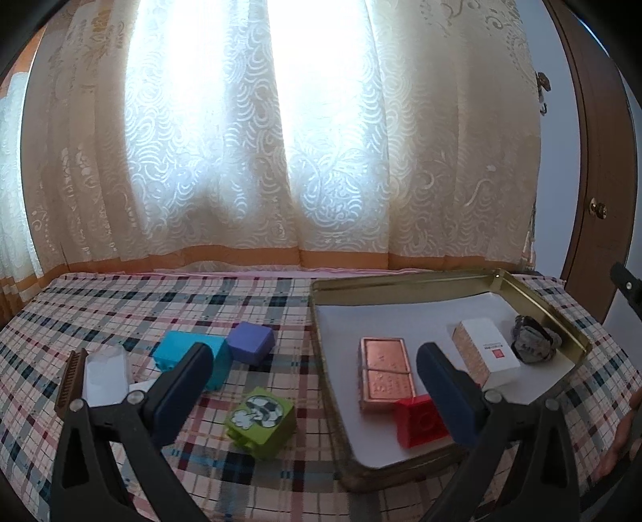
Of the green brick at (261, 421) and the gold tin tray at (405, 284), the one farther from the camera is the gold tin tray.
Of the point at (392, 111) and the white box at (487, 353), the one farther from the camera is the point at (392, 111).
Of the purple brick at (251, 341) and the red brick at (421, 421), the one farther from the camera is the purple brick.
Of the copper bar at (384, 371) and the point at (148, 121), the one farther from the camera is the point at (148, 121).
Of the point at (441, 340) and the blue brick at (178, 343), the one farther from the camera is the point at (441, 340).
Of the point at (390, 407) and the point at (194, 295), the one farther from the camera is the point at (194, 295).
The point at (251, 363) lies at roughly 211 millimeters from the camera.
